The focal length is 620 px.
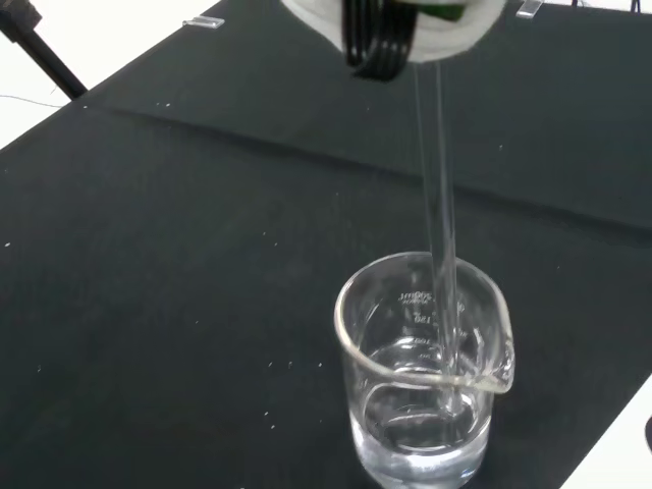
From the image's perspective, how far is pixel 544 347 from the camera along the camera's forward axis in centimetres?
34.3

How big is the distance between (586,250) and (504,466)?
161 mm

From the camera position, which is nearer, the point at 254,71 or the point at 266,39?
the point at 254,71

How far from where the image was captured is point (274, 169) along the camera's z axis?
484 mm

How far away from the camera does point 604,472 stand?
0.673 feet

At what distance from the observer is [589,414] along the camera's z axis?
0.312m

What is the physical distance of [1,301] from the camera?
0.405 meters

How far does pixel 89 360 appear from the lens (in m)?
0.363

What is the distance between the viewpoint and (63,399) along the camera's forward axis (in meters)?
0.345

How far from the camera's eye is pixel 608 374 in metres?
0.327

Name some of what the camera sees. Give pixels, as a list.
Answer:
- thin clear glass rod (436, 213)

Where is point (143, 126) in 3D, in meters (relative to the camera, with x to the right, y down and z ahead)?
(-0.162, -0.104, 0.545)

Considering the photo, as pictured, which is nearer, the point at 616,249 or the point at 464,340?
the point at 464,340

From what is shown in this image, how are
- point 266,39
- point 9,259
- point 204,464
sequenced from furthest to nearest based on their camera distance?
1. point 266,39
2. point 9,259
3. point 204,464

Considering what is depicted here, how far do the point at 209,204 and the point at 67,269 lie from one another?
10.6 centimetres

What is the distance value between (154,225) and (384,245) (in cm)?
16.6

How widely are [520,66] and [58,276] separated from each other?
423 millimetres

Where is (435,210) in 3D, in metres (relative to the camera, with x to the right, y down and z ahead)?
(0.074, -0.024, 0.432)
